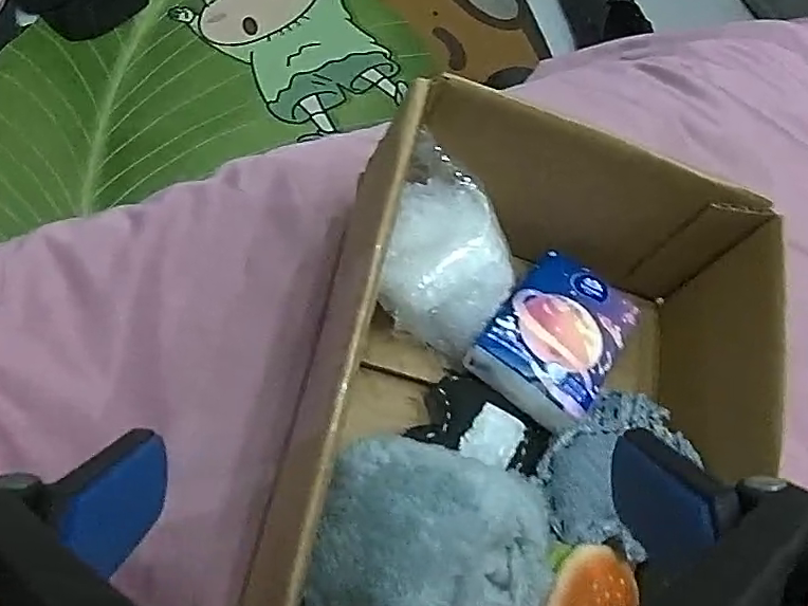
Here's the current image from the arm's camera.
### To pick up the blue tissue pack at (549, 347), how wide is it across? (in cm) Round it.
About 5 cm.

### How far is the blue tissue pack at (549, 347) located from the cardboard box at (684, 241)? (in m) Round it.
About 0.07 m.

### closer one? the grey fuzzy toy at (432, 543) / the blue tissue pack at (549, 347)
The grey fuzzy toy.

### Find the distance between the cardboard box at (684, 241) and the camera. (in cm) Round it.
About 31 cm.

